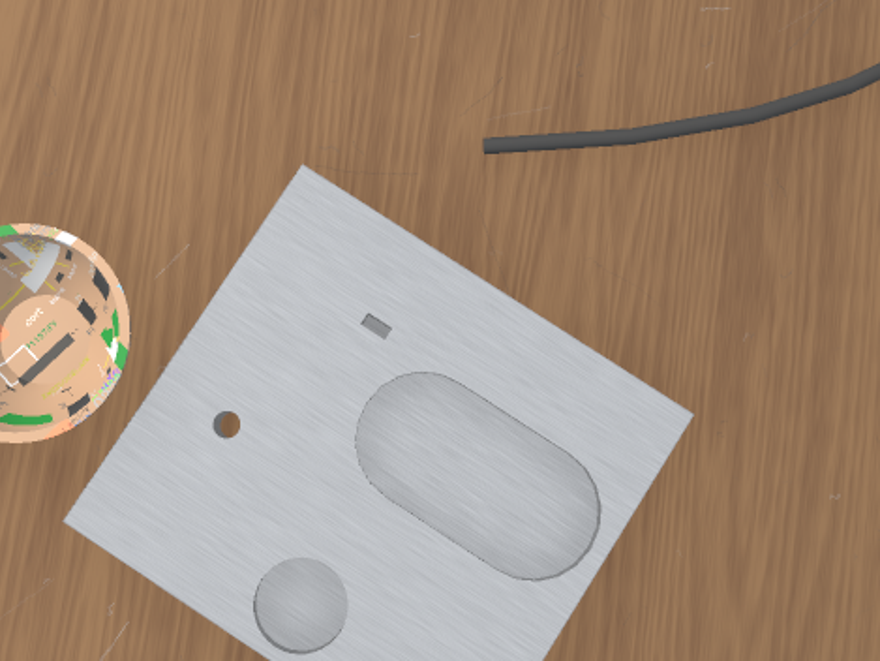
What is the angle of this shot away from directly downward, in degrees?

around 6°

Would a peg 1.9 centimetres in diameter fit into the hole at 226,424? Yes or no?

no

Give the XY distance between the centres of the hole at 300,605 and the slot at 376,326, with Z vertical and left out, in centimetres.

around 11.1 centimetres

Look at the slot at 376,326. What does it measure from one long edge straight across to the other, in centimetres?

around 0.5 centimetres

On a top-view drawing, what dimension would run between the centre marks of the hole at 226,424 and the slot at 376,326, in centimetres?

around 7.0 centimetres

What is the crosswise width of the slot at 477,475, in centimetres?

around 5.3 centimetres

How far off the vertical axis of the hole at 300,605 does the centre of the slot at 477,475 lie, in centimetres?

around 8.4 centimetres

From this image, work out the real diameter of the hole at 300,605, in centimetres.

around 3.6 centimetres

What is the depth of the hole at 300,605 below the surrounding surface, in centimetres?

around 0.8 centimetres

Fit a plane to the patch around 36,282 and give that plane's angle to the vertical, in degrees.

around 44°

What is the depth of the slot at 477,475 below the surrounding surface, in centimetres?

around 0.8 centimetres

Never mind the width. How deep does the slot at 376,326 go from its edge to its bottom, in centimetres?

around 0.9 centimetres

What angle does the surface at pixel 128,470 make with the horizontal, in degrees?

around 0°

